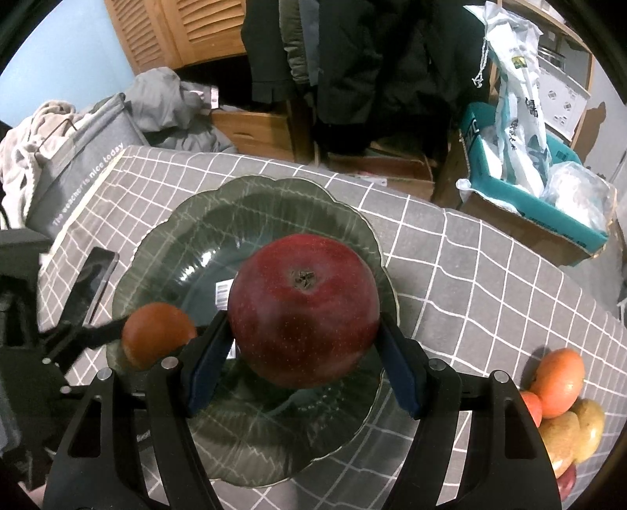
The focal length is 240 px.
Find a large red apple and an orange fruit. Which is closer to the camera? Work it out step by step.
Large red apple: at (303, 300), depth ≈ 8.4 cm
Orange fruit: at (157, 328), depth ≈ 15.0 cm
Depths: 8.4 < 15.0
Closer to the camera: large red apple
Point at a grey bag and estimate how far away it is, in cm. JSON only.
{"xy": [114, 124], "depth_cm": 33.5}
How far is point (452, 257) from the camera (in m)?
0.176
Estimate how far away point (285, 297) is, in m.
0.085
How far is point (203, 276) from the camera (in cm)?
22.4
